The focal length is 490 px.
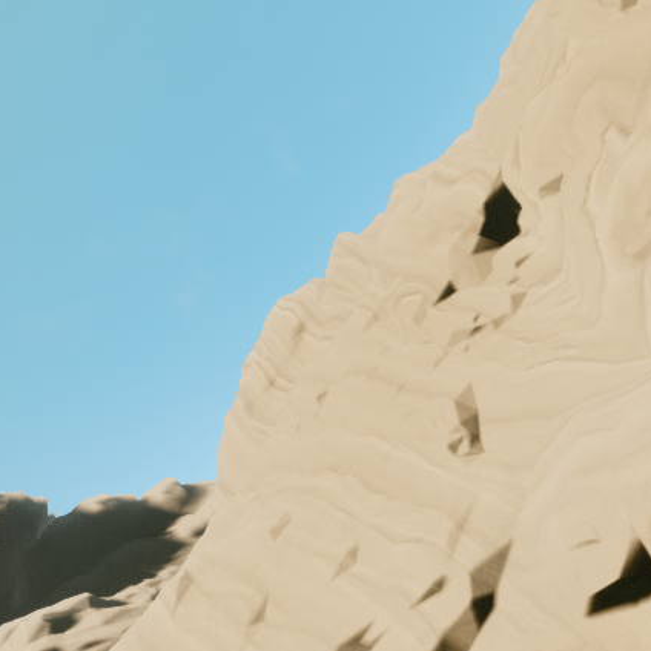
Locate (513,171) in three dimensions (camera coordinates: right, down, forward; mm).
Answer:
(6830, -5595, 16558)

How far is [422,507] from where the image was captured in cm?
1290

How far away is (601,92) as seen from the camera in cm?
1144

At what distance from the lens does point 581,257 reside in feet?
42.5

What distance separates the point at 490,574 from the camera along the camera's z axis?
35.7 feet

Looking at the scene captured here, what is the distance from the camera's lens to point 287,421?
21258 millimetres

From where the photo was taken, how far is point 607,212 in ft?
37.3

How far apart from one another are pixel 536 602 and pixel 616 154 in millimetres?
10289

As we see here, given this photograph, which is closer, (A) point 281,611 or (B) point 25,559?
(A) point 281,611

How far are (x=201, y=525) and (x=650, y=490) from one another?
280 ft

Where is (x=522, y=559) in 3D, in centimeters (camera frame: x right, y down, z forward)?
(430, 498, 1077)

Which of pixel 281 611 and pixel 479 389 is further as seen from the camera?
pixel 479 389

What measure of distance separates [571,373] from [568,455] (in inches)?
118

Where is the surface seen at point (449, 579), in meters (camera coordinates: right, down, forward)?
(2.73, 5.39, 11.01)

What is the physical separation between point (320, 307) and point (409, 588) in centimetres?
1752

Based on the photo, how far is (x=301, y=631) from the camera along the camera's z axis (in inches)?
478

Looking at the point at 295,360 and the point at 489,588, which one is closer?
the point at 489,588

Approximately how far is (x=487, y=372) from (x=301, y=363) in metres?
12.5

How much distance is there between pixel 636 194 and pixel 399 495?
32.2 ft

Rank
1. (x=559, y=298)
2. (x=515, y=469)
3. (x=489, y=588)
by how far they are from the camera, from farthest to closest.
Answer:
(x=559, y=298) > (x=515, y=469) > (x=489, y=588)

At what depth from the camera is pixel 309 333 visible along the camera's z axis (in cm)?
2690

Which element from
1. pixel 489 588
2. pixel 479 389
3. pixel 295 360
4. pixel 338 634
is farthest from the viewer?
pixel 295 360

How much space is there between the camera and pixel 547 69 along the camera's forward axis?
14.7 metres
